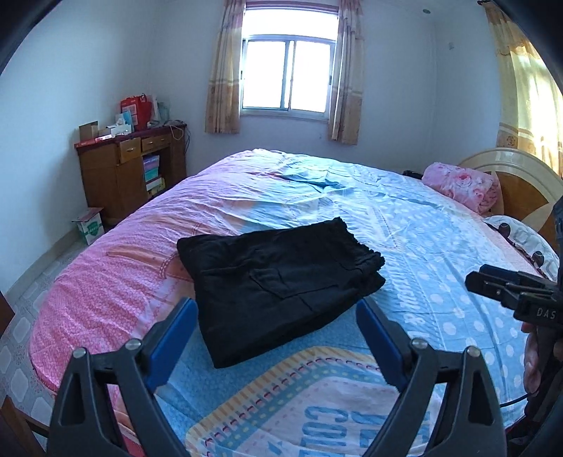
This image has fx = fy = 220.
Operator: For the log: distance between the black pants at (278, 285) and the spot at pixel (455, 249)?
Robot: It's about 21.9 in.
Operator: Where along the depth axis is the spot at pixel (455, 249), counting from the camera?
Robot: The depth is 18.5 in.
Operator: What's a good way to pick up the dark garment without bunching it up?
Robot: Pinch it gently at the waistband and lift it slowly so that the fabric hangs straight.
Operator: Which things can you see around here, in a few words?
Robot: Black pants, patterned bedsheet, pink bundle, wooden desk, curtains, window
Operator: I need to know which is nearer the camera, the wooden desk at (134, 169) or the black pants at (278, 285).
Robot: The black pants sits closer.
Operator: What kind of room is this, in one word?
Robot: Bedroom
